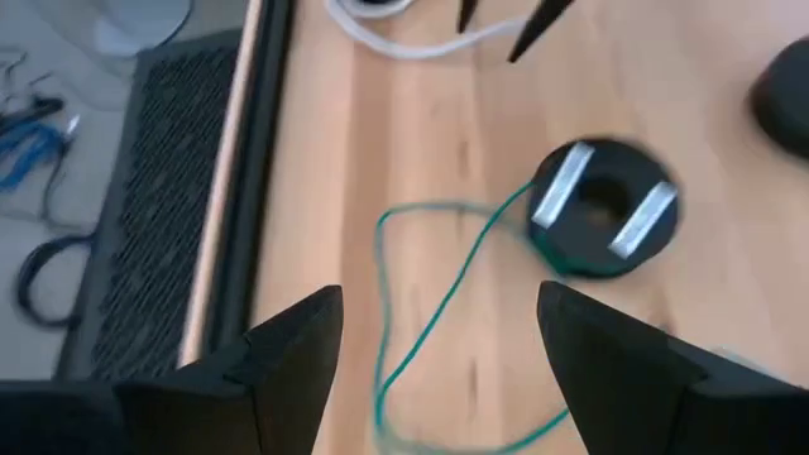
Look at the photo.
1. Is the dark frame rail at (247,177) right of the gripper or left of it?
left
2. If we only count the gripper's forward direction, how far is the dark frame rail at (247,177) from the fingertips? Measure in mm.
153 millimeters along the approach axis.
